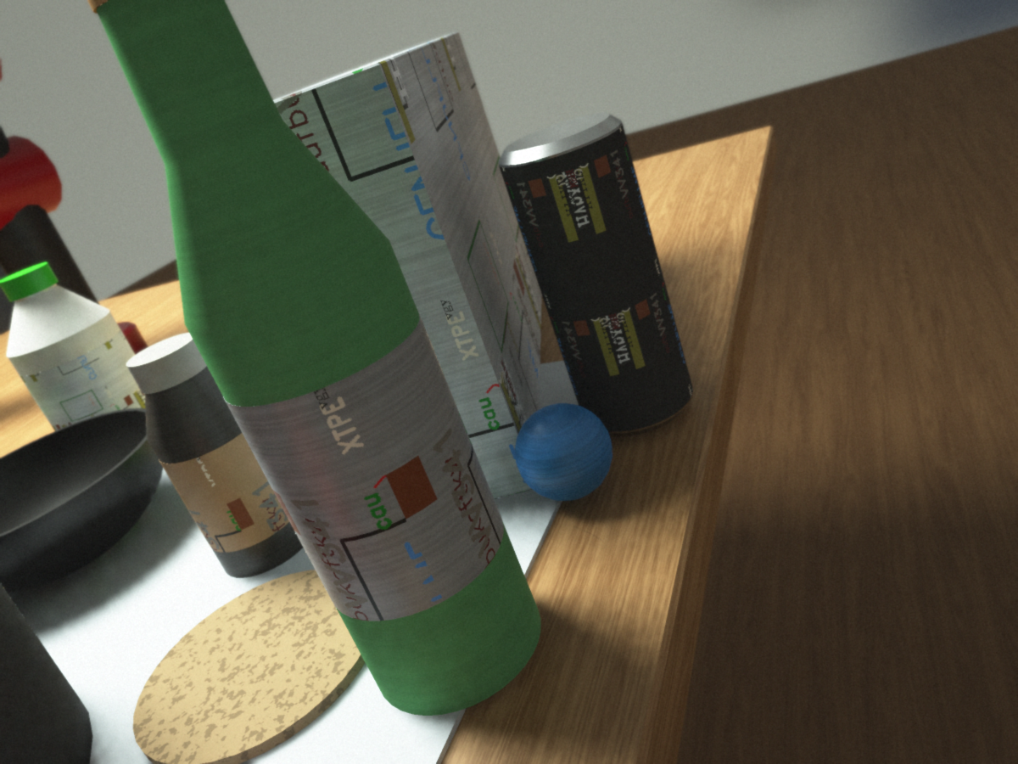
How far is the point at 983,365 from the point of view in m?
1.481

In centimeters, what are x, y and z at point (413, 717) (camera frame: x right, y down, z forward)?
(-3.0, 10.6, 25.7)

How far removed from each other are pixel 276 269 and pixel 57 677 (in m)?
0.200

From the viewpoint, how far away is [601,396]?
14.09 inches

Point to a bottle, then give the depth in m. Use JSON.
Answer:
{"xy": [67, 350], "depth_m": 0.500}

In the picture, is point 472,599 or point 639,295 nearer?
point 472,599

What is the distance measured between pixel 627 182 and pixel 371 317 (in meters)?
0.155

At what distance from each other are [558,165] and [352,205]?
119 millimetres

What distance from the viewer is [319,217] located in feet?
0.670

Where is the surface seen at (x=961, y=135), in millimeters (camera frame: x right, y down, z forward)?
(1497, -815, 2688)

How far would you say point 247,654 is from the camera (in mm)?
308

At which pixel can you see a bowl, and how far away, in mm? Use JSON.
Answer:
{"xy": [85, 513], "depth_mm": 394}

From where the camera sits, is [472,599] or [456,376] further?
[456,376]

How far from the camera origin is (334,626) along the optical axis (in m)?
0.306

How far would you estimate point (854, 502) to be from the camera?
4.161 feet

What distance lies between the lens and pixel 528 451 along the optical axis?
32.0cm

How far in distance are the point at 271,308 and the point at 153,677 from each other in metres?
0.193

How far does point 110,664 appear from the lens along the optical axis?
0.340 m
